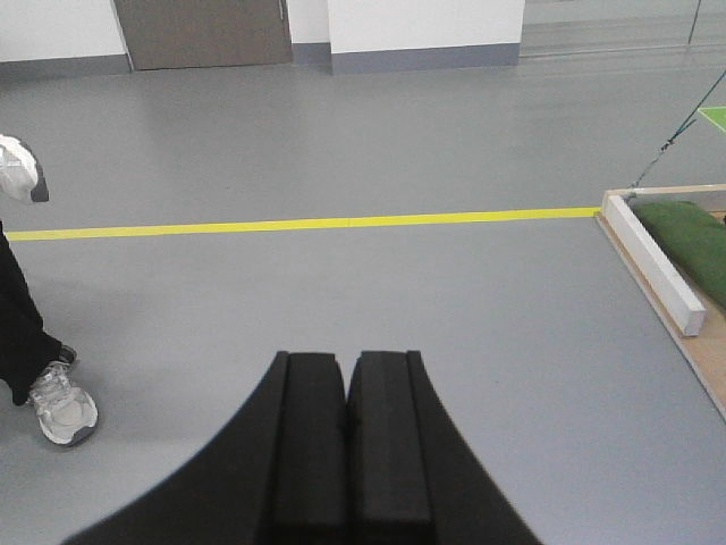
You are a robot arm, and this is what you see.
1. Would the point at (x=655, y=407) be more than 2 meters from the camera in this shot?
no
2. Is it the point at (x=148, y=274) or the point at (x=498, y=352) that's farther from the camera? Answer in a sentence.
Between the point at (x=148, y=274) and the point at (x=498, y=352), the object deeper in the scene is the point at (x=148, y=274).
3. Depth to the point at (x=718, y=156), please. Measure in metres. Answer in a sentence.
The photo places the point at (x=718, y=156) at a depth of 2.01 meters.
4. Along the viewing direction, how far away is the point at (x=342, y=21) in metres? Answer in a sentence.
The depth of the point at (x=342, y=21) is 2.84 meters.
